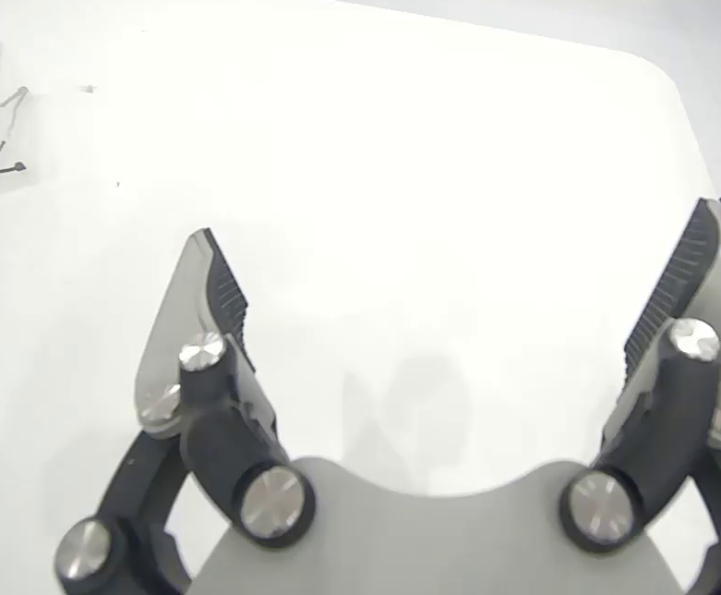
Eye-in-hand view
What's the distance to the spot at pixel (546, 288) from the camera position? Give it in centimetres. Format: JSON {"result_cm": 25.2}
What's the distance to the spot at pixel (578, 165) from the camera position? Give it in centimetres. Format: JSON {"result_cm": 29.5}
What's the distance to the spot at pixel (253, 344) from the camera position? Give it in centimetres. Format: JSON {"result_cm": 24.1}
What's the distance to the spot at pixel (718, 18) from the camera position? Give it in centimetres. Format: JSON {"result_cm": 163.7}
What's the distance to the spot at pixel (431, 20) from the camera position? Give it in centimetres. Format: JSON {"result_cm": 37.8}
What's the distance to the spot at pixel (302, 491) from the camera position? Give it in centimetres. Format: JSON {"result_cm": 6.5}
